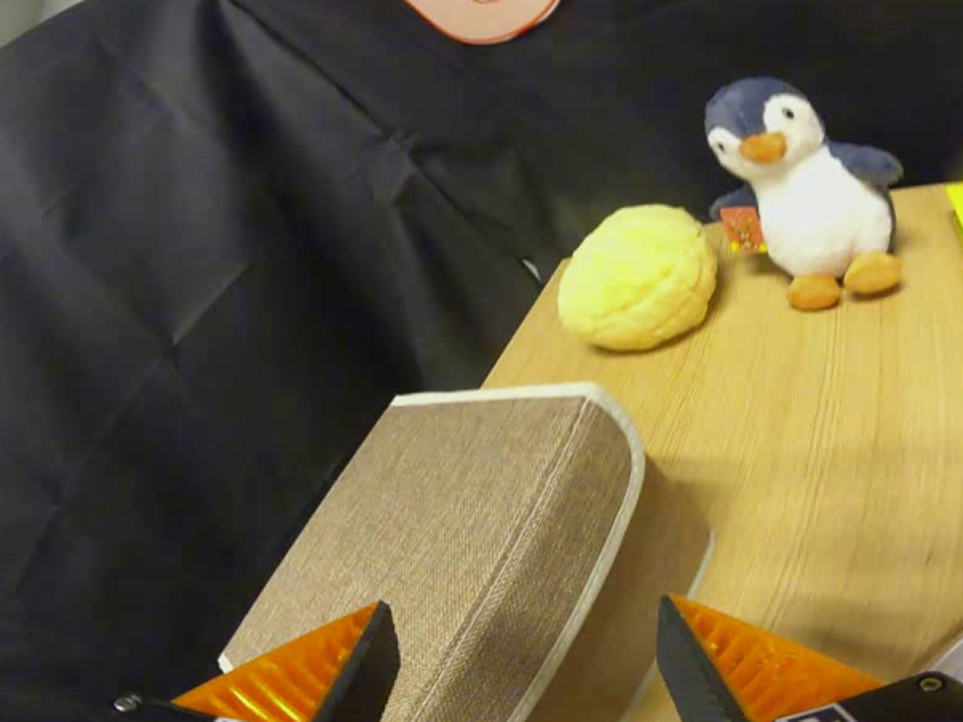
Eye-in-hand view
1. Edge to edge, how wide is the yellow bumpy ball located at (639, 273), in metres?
0.163 m
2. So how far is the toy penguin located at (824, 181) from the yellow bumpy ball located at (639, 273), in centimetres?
21.4 cm
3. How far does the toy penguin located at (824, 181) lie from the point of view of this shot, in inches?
14.9 in
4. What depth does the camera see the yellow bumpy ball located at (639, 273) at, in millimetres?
496 mm
